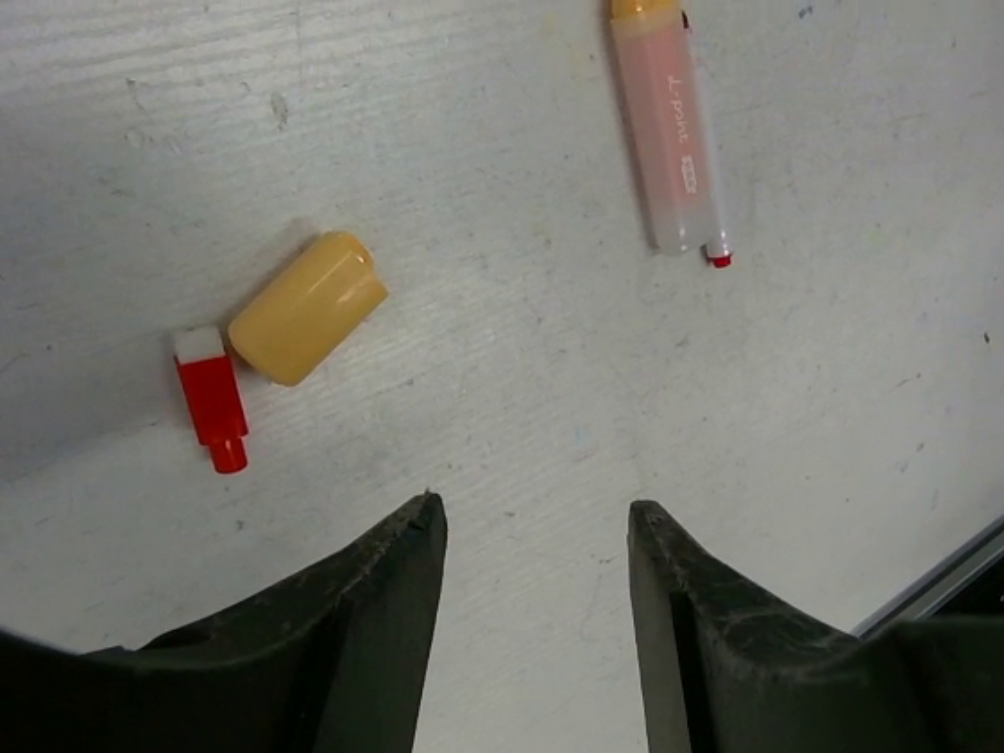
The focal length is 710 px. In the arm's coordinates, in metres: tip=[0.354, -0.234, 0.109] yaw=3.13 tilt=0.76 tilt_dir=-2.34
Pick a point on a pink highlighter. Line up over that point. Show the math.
Pink highlighter: pixel (654, 54)
Going straight down, the gripper lands at: (382, 401)
Error right in the image ≈ 0.090 m
Error up in the image ≈ 0.103 m
Image right, in the arm's axes = (cos(yaw), sin(yaw)) = (cos(3.13), sin(3.13)) = (-1.000, 0.012)
Image up, in the arm's axes = (-sin(yaw), cos(yaw)) = (-0.012, -1.000)
Move = error right · image right + error up · image up = 0.090 · (-1.000, 0.012) + 0.103 · (-0.012, -1.000) = (-0.091, -0.102) m
Goal = tip + move = (0.354, -0.234) + (-0.091, -0.102) = (0.263, -0.336) m
Distance to move = √((-0.091)² + (-0.102)²) = 0.137 m
Lined up before moving (within 0.02 m)? 0.137 ≥ 0.02, so no
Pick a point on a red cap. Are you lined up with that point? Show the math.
Red cap: pixel (208, 383)
Going straight down, the gripper lands at: (382, 401)
Error right in the image ≈ -0.050 m
Error up in the image ≈ 0.016 m
Image right, in the arm's axes = (cos(yaw), sin(yaw)) = (cos(3.13), sin(3.13)) = (-1.000, 0.012)
Image up, in the arm's axes = (-sin(yaw), cos(yaw)) = (-0.012, -1.000)
Move = error right · image right + error up · image up = -0.050 · (-1.000, 0.012) + 0.016 · (-0.012, -1.000) = (0.050, -0.017) m
Goal = tip + move = (0.354, -0.234) + (0.050, -0.017) = (0.404, -0.251) m
Distance to move = √(0.050² + (-0.017)²) = 0.053 m
Lined up (within 0.02 m)? 0.053 ≥ 0.02, so no
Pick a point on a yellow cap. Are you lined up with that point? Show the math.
Yellow cap: pixel (328, 290)
Going straight down, the gripper lands at: (382, 401)
Error right in the image ≈ -0.018 m
Error up in the image ≈ 0.040 m
Image right, in the arm's axes = (cos(yaw), sin(yaw)) = (cos(3.13), sin(3.13)) = (-1.000, 0.012)
Image up, in the arm's axes = (-sin(yaw), cos(yaw)) = (-0.012, -1.000)
Move = error right · image right + error up · image up = -0.018 · (-1.000, 0.012) + 0.040 · (-0.012, -1.000) = (0.018, -0.040) m
Goal = tip + move = (0.354, -0.234) + (0.018, -0.040) = (0.372, -0.274) m
Distance to move = √(0.018² + (-0.040)²) = 0.044 m
Lined up (within 0.02 m)? 0.044 ≥ 0.02, so no
